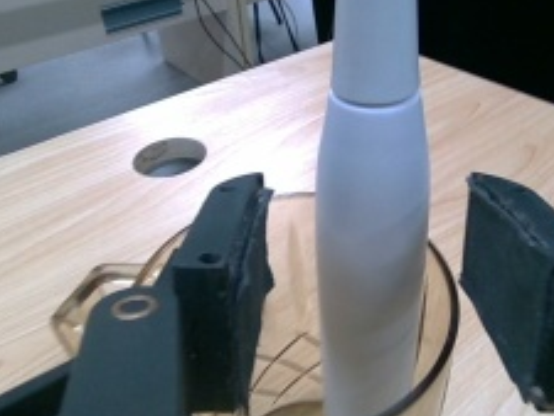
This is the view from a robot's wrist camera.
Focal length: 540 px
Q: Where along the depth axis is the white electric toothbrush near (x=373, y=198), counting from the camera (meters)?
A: roughly 0.089 metres
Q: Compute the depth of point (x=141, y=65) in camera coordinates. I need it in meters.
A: roughly 2.067 metres
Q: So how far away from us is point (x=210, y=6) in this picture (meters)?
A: roughly 1.491 metres
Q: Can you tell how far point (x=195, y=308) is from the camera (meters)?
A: roughly 0.073 metres
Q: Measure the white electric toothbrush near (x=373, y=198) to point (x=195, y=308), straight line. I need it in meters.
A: roughly 0.035 metres
